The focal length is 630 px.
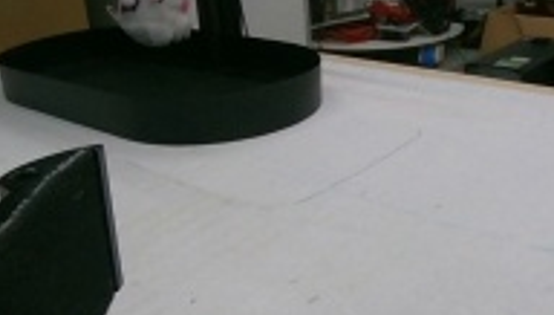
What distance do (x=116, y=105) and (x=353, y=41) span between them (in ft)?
9.386

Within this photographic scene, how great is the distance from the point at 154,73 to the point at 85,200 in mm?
486

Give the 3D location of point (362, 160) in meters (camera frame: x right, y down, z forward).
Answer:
(0.048, 0.002, 0.345)

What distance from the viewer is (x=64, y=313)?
0.082 meters

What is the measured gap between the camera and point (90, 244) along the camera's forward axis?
90mm

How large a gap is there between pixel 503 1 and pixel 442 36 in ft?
1.389

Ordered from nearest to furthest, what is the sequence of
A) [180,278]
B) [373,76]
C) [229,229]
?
[180,278]
[229,229]
[373,76]

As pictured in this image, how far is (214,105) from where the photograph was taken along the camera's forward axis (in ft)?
1.245

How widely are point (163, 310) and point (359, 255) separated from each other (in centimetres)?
7.9

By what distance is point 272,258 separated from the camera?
0.258 m

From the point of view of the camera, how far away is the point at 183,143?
1.279 ft

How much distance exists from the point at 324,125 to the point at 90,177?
32.0 centimetres

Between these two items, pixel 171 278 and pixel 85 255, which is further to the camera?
pixel 171 278

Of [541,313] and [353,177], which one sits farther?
[353,177]

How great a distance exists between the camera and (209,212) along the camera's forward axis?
11.91 inches

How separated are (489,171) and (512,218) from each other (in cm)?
5.1

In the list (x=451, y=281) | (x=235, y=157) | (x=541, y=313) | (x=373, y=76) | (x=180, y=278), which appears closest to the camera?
(x=541, y=313)

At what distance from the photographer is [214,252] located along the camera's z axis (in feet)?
0.878

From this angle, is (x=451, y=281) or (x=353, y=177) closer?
(x=451, y=281)

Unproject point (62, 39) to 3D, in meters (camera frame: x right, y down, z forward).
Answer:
(-0.196, -0.110, 0.601)

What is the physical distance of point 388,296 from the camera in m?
0.226

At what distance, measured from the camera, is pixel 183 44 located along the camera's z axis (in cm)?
58.7

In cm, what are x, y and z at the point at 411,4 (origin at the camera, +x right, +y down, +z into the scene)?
(73.8, -83.8, 336.2)
